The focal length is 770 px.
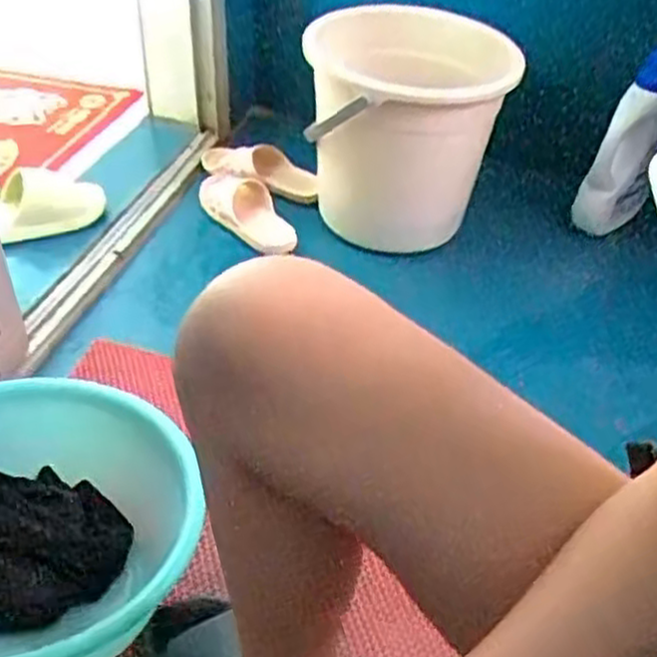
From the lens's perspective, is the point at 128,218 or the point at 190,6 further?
the point at 190,6

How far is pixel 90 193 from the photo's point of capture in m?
1.169

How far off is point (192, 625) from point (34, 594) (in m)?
0.167

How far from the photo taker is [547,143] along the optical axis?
3.956 ft

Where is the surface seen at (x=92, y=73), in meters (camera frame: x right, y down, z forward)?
(-0.427, -0.457, 1.437)

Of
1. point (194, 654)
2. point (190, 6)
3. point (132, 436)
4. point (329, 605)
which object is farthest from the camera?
point (190, 6)

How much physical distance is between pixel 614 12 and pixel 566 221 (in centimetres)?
30.5

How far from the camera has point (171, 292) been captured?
48.09 inches

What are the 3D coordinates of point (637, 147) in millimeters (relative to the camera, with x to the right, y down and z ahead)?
(481, -280, 1221)

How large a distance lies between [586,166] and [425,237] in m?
0.281

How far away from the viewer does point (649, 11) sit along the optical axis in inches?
44.95

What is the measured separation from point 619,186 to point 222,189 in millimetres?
626

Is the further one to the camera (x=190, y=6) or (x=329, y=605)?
(x=190, y=6)

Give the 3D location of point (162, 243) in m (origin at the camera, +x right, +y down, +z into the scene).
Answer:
(-0.261, -0.130, 1.221)

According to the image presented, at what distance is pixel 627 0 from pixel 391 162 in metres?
0.422

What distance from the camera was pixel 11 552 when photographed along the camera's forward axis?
73.3 cm

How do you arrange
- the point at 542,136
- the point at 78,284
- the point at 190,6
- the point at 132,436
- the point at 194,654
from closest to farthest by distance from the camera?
the point at 194,654, the point at 132,436, the point at 78,284, the point at 542,136, the point at 190,6

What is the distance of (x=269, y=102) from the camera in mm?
1414

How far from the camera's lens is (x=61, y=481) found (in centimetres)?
78.1

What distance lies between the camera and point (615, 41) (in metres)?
1.144

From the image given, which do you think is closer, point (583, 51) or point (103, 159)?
point (583, 51)

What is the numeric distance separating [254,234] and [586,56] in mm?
558

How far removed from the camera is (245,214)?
4.013 ft
